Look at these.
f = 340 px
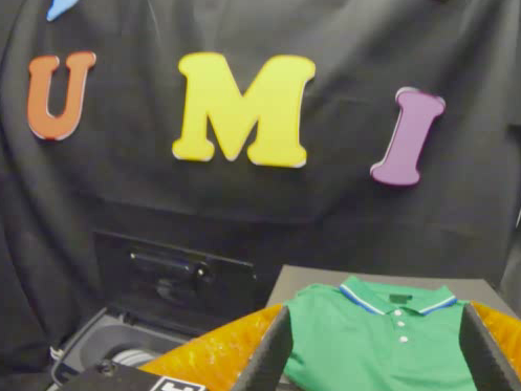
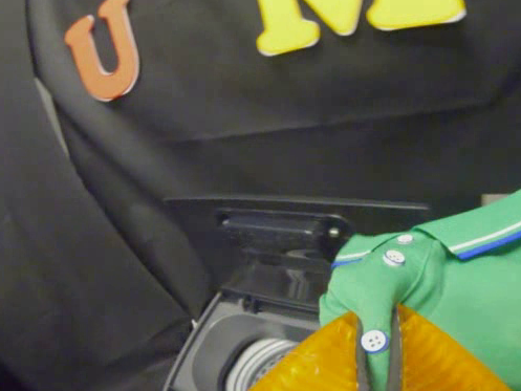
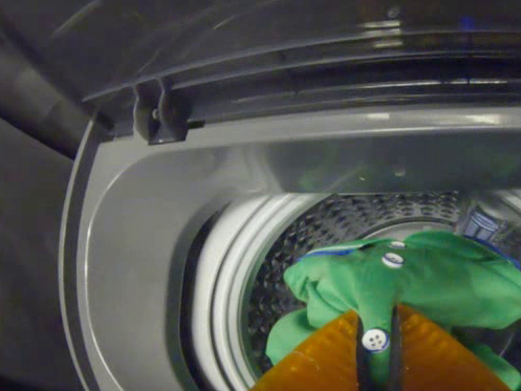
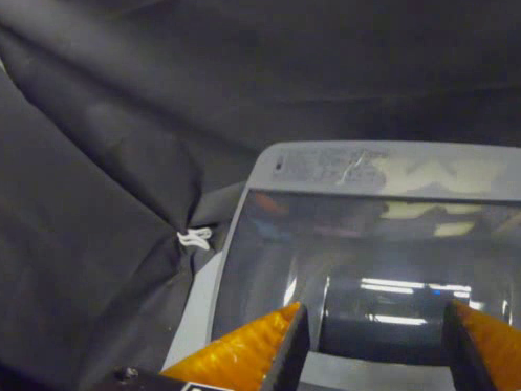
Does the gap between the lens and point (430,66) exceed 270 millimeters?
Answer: Yes
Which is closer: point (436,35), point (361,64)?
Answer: point (436,35)
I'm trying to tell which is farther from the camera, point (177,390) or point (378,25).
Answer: point (378,25)
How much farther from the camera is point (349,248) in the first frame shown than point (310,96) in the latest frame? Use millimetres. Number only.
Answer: 280
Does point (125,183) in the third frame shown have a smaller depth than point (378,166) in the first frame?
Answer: Yes
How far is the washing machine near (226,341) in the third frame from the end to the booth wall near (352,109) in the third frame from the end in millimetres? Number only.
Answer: 527
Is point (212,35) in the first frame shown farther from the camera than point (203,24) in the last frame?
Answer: Yes
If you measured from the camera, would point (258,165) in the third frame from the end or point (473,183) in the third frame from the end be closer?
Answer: point (473,183) in the third frame from the end
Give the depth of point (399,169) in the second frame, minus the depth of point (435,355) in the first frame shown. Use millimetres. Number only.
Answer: 323
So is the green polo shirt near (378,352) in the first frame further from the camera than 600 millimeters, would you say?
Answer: No
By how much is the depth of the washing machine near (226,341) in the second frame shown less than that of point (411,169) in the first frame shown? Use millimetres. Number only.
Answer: 289
